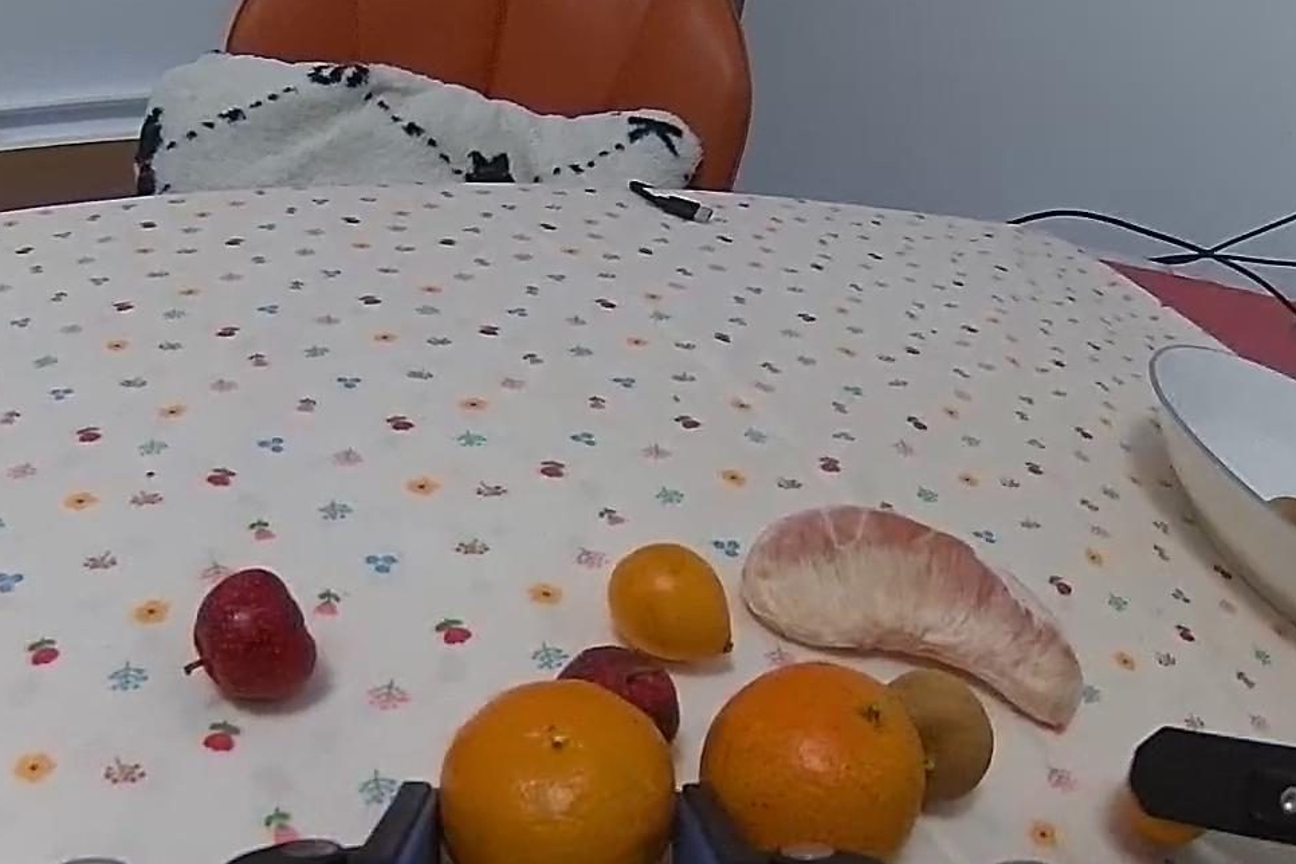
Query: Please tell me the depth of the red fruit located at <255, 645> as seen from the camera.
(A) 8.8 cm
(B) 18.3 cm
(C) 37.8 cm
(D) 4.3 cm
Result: (B) 18.3 cm
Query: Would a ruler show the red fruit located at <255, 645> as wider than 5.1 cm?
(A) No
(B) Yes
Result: (A) No
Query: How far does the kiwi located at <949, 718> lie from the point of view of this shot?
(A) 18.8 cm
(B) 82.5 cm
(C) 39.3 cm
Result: (A) 18.8 cm
